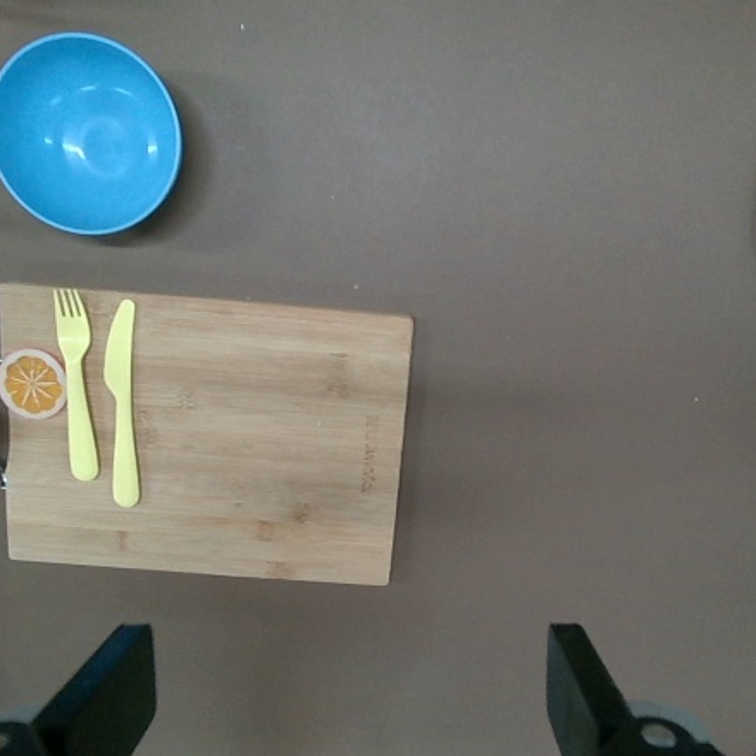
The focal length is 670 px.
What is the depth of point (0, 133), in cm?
46.7
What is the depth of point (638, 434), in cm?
58.4
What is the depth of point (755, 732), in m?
0.65
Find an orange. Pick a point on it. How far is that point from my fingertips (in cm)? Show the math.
Where the fingertips would meet: at (352, 638), depth ≈ 16.4 cm
Orange: at (31, 383), depth ≈ 53.7 cm
Ahead = object depth - fingertip depth = 53.7 - 16.4 = 37.3 cm
Right of the fingertips ≈ -28.3 cm
Down from the fingertips ≈ -6.5 cm
Straight-line distance = √(ahead² + right² + down²) = √(37.3² + (-28.3)² + (-6.5)²) = 47.3 cm
